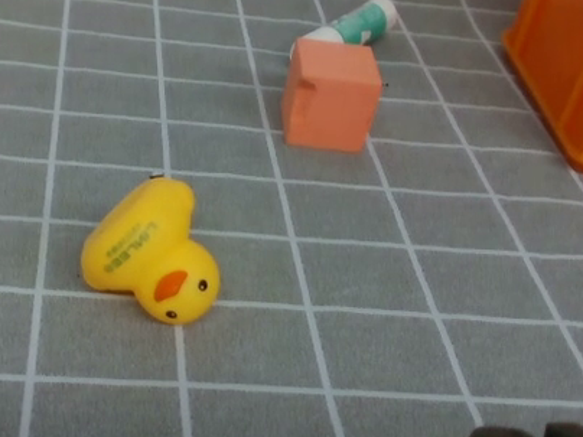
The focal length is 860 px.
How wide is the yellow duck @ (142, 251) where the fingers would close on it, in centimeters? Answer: 4.5 centimeters
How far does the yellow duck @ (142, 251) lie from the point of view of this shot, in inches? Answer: 11.6 inches
